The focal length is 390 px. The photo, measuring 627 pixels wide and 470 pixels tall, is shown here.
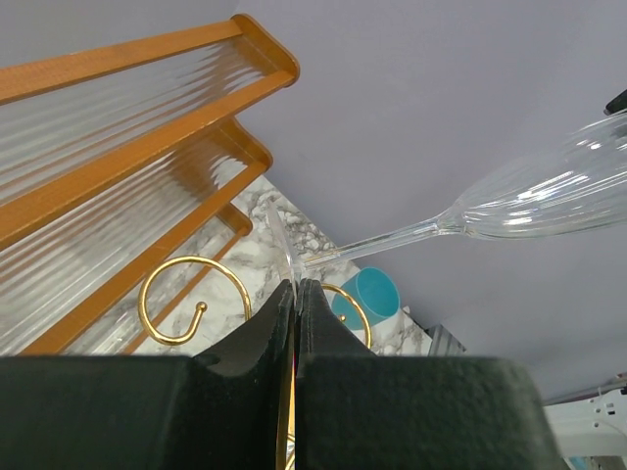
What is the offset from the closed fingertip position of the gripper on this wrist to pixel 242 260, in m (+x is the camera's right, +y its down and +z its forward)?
(-0.121, 0.017, 0.512)

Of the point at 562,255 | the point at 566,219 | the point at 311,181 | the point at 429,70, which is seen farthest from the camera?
the point at 311,181

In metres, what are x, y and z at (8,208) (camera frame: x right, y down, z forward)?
(-0.174, -0.018, 0.214)

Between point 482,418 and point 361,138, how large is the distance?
28.93 inches

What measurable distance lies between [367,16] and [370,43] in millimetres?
41

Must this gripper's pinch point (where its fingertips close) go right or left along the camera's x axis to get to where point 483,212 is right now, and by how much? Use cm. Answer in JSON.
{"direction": "right", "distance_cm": 7.8}

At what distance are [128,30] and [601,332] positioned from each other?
957 mm

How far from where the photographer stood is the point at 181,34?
1.296 ft

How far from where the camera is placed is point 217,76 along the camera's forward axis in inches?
18.53

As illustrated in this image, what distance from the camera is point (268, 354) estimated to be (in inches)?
3.04

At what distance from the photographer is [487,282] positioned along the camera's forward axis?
78.0 cm

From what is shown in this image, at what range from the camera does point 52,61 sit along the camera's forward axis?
0.928ft

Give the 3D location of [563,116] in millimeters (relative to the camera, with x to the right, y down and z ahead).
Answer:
(370, -187, 570)

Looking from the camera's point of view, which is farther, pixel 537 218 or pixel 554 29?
pixel 554 29

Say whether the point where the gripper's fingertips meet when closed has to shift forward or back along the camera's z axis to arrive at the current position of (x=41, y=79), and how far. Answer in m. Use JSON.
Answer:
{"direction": "forward", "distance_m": 0.122}

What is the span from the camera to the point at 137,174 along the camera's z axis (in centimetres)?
62.8

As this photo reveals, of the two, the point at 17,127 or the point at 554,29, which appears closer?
the point at 17,127

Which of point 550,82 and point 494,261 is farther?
point 494,261

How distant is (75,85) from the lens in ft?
0.98

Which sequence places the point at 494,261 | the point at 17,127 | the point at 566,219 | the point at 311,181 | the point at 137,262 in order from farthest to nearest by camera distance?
the point at 311,181 → the point at 494,261 → the point at 137,262 → the point at 17,127 → the point at 566,219

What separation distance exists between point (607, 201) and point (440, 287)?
0.70 m

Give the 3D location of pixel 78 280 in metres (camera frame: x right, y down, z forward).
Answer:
(-0.308, 0.052, 0.492)

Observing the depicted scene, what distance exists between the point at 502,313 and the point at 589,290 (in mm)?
165

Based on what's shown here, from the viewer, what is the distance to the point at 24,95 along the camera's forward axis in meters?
0.26

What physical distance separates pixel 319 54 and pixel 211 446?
28.81 inches

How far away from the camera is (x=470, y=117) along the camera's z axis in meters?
0.63

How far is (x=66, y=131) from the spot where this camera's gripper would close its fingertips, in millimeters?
268
